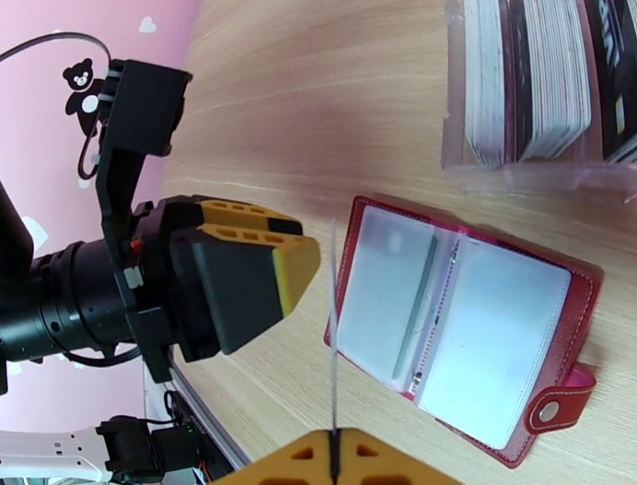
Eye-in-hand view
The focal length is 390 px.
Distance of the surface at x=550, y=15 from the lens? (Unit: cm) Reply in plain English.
Seen from the camera, the surface at x=550, y=15 lies at a depth of 9.1 cm.
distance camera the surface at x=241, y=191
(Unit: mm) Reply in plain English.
From the viewpoint of this photo, the surface at x=241, y=191 is 379 mm away.
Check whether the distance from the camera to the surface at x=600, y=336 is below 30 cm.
Yes.
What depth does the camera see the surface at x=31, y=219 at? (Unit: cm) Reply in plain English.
The surface at x=31, y=219 has a depth from the camera of 52.9 cm.
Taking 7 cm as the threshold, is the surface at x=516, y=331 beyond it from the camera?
Yes.
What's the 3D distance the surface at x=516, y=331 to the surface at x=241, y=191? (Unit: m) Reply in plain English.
Measured in 3D, the distance from the surface at x=516, y=331 to the surface at x=241, y=191 is 0.291 m.
